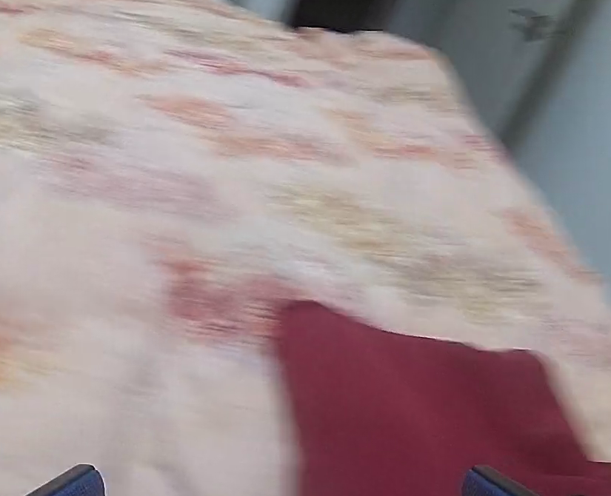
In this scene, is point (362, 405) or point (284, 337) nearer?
point (362, 405)

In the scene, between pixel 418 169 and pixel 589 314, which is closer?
pixel 589 314

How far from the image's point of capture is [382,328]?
0.456 meters

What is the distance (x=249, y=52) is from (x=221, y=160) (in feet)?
1.890

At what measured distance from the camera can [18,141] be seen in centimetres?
49.6

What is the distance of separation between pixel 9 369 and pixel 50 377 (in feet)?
0.085

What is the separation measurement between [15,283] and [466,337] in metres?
0.393

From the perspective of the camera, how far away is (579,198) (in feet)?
6.835

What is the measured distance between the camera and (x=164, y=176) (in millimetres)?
536

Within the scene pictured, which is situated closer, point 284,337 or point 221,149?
point 284,337

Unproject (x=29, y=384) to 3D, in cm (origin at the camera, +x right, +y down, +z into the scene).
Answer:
(-15.9, 7.4, 28.3)

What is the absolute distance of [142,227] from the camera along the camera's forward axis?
450 mm

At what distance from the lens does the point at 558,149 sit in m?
2.274

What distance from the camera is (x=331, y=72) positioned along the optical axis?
1160 mm

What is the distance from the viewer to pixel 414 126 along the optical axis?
0.992 metres

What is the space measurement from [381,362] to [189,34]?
0.936m

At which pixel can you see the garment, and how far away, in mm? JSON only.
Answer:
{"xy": [424, 417], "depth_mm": 345}

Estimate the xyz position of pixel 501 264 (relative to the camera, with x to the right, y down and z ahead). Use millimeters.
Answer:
(241, 15, 653)
